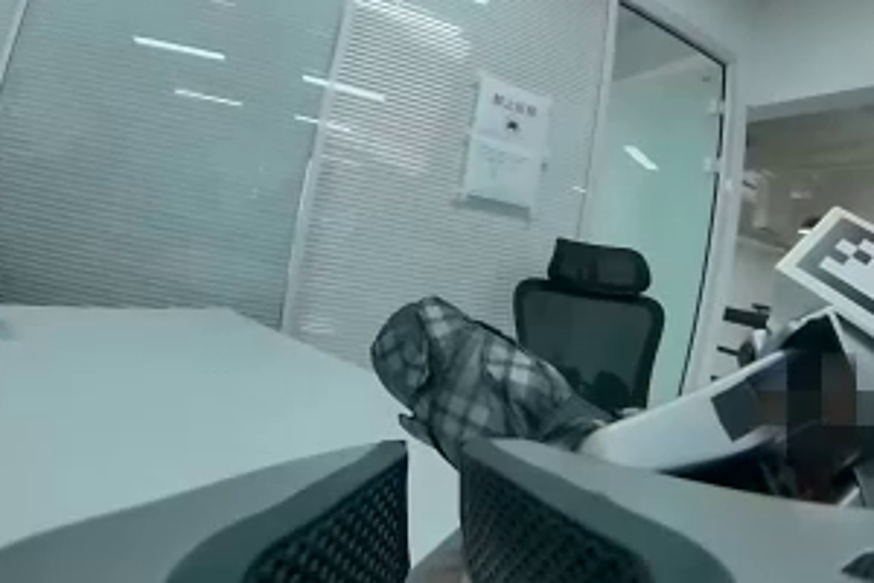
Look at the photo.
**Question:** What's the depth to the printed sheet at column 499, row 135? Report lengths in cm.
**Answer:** 157.8

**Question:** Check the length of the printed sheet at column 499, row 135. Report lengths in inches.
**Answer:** 17.9

